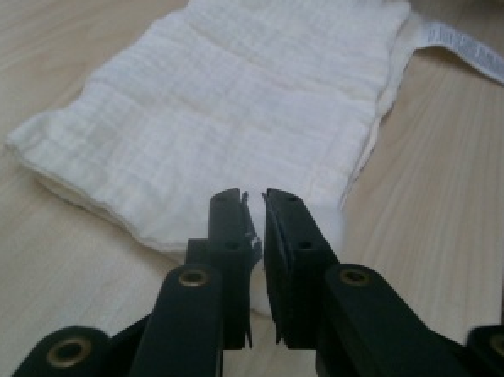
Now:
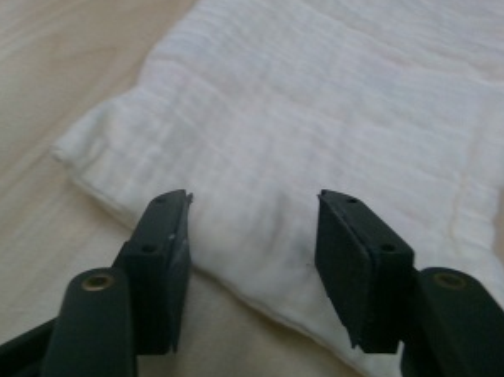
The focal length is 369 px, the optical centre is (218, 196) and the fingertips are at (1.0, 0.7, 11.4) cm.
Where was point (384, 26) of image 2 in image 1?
[277, 62]
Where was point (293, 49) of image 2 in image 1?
[200, 77]
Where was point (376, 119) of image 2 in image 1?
[259, 126]
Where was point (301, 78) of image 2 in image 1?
[203, 94]
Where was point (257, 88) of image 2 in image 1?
[167, 100]
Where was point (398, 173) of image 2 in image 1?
[273, 161]
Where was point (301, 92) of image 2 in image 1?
[202, 103]
